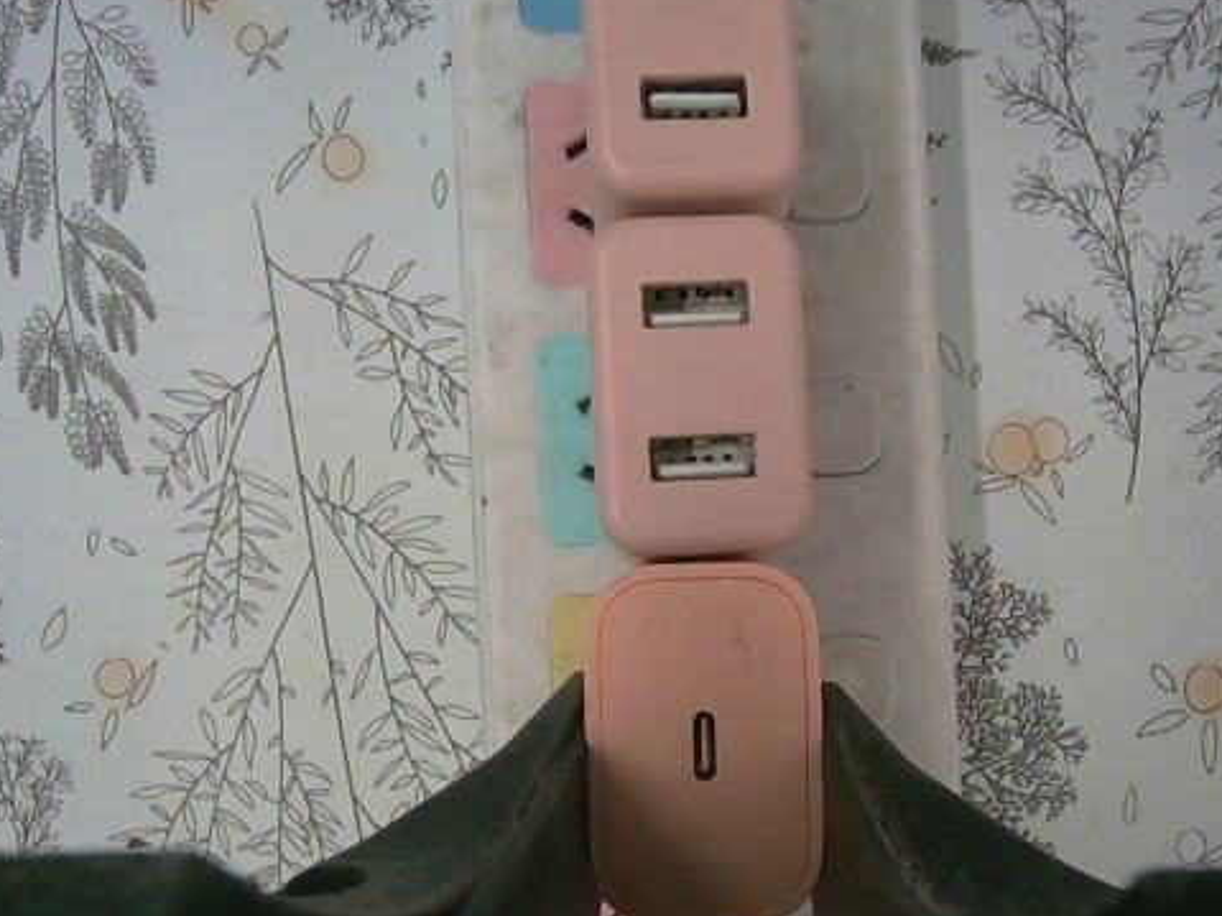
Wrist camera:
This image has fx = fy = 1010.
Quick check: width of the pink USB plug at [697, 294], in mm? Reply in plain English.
Just about 24 mm.
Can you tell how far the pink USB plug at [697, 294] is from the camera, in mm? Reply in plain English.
Close to 119 mm.
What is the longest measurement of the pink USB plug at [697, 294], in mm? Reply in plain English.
It comes to about 40 mm.
